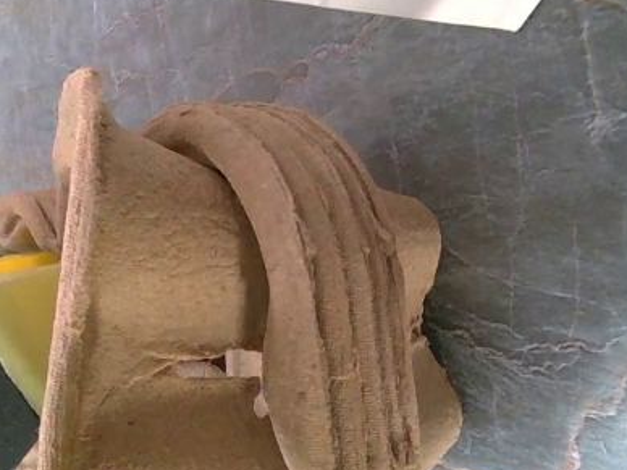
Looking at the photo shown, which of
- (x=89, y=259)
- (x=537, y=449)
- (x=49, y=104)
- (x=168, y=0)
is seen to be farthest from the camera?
(x=49, y=104)

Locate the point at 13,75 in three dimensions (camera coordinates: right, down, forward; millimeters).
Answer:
(-174, -93, 364)

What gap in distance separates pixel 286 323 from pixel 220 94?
13.0 centimetres

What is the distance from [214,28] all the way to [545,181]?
0.414ft

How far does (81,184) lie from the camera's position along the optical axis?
9.5 cm

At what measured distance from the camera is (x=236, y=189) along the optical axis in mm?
105

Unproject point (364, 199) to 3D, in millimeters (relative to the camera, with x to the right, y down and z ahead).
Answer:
(9, -6, 117)

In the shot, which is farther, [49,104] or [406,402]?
[49,104]

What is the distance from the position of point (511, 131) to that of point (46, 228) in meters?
0.13

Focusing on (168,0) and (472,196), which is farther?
(168,0)

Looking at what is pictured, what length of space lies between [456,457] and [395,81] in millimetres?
95

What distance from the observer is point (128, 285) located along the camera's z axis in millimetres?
99

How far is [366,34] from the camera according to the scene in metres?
0.16

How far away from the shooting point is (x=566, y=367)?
13.3cm

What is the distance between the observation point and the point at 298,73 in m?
0.18

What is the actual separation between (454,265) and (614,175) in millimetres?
42

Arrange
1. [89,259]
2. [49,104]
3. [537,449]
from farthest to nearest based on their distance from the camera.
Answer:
[49,104], [537,449], [89,259]

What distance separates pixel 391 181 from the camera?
161 millimetres

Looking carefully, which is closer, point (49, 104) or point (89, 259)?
point (89, 259)

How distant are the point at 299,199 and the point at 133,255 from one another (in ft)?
0.09

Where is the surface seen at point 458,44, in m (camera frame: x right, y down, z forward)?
(0.032, -0.042, 0.143)

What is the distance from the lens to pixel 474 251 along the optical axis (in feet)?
0.48

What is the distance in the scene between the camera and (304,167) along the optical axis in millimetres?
108
